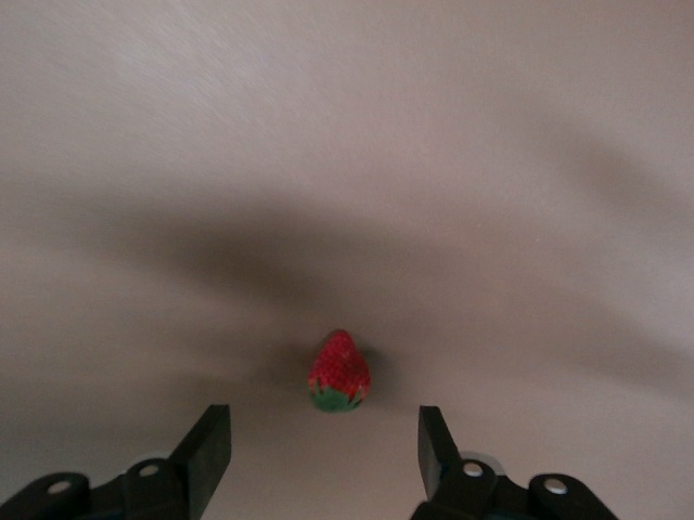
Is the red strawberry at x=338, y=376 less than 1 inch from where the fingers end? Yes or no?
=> no
